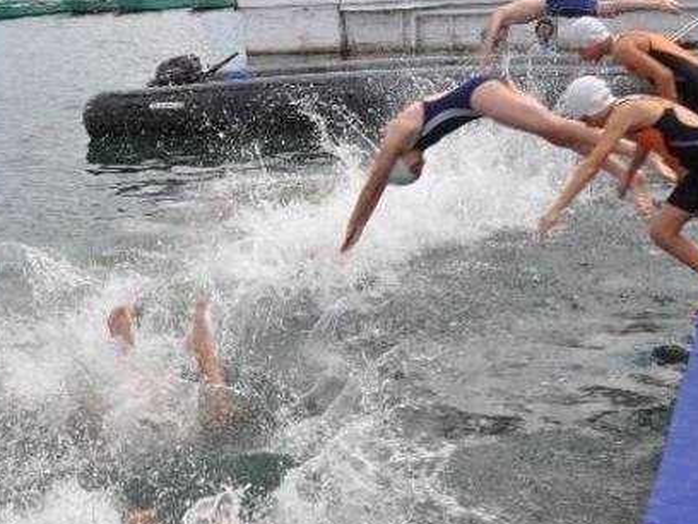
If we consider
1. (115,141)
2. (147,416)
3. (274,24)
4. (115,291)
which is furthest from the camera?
(274,24)

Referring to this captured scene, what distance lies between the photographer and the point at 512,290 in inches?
351

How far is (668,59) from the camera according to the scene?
28.1 ft

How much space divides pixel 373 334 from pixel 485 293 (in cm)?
112

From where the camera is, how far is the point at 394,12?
78.8 feet

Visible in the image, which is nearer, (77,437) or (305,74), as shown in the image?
(77,437)

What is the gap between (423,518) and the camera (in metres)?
5.55

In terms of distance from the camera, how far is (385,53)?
24.5 meters

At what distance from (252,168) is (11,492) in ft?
32.0

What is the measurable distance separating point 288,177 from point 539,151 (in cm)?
326

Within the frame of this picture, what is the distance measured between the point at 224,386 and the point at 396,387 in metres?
1.11

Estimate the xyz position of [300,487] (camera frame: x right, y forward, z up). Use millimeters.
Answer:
(-257, 5825, -1174)

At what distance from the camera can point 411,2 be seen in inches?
939

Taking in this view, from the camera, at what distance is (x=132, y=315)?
8448mm

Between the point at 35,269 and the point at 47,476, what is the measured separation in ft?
15.3

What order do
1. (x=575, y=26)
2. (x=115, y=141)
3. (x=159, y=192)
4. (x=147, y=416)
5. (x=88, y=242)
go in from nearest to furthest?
(x=147, y=416) < (x=575, y=26) < (x=88, y=242) < (x=159, y=192) < (x=115, y=141)

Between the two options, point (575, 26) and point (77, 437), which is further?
point (575, 26)

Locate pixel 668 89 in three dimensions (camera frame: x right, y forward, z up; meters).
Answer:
(2.35, 8.42, 1.28)

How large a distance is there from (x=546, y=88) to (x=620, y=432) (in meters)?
9.94

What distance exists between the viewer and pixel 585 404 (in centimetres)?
671

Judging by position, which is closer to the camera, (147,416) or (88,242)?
(147,416)

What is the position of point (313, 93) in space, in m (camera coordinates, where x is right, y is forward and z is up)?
(-0.54, 17.08, 2.61)

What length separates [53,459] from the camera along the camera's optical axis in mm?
6466
